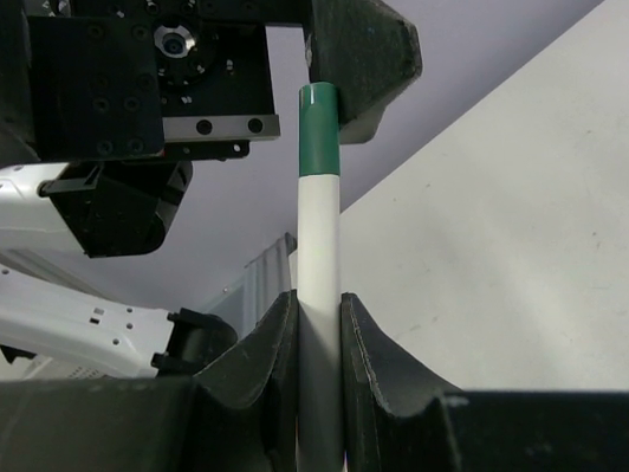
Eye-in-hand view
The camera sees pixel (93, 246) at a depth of 0.295 meters.
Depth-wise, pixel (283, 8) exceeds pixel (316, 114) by 0.040 meters.
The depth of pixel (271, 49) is 0.579 meters.
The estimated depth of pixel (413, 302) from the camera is 0.471 meters.
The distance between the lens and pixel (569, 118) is 0.467 meters.
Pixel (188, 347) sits 0.427 meters from the camera.
